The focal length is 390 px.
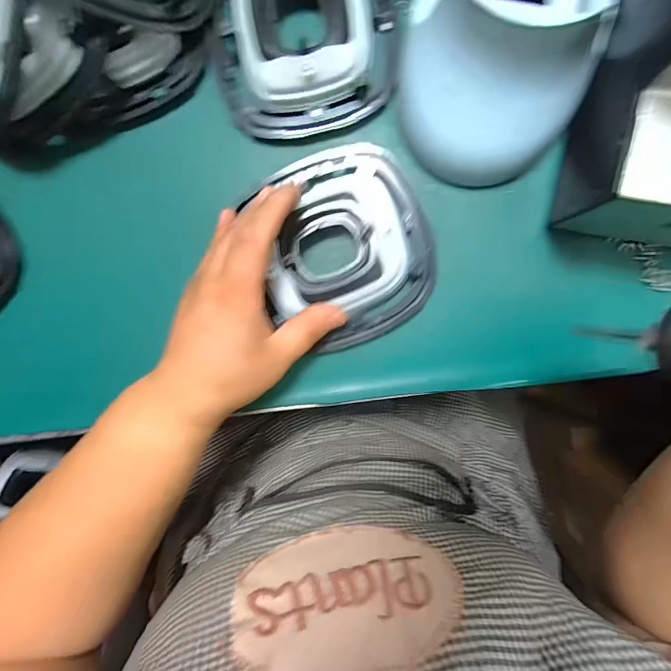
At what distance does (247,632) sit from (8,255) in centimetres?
31.3

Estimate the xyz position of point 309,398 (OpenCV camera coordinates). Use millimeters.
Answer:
(-20, 49, 299)

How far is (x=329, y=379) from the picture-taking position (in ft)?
0.993

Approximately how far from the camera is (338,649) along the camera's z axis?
186 mm

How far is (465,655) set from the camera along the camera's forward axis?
0.181m

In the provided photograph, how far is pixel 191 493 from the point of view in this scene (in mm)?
454

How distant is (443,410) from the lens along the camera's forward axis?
1.559 ft

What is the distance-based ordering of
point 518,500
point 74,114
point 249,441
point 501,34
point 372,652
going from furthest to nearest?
point 249,441 > point 518,500 > point 74,114 > point 501,34 > point 372,652

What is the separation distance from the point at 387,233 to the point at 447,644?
0.747 feet

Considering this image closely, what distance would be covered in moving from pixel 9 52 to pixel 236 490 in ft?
1.232

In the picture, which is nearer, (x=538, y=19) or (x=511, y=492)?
(x=538, y=19)

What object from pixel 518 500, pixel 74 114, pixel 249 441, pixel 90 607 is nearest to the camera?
pixel 90 607

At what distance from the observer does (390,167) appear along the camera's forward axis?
27.0 centimetres

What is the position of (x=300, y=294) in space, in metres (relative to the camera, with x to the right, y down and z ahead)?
(-0.024, -0.028, 0.263)

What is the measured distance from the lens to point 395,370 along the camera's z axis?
312 mm

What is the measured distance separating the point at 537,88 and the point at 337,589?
1.008 ft

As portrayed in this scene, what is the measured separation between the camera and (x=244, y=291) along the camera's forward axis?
22.9 cm

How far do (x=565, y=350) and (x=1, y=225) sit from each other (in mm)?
434

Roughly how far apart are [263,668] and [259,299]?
185 mm

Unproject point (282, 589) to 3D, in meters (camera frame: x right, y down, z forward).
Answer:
(-0.030, 0.142, 0.217)

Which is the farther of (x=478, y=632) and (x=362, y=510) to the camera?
(x=362, y=510)

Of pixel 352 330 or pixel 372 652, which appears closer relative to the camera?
pixel 372 652

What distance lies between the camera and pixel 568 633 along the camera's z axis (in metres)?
0.198
